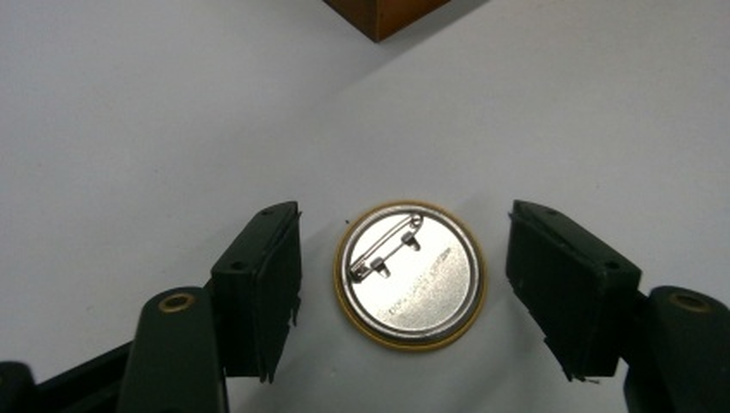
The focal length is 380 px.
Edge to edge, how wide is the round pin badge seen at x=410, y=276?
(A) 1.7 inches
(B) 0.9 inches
(A) 1.7 inches
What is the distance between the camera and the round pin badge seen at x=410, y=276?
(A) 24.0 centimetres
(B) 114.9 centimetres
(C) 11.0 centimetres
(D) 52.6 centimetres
(C) 11.0 centimetres
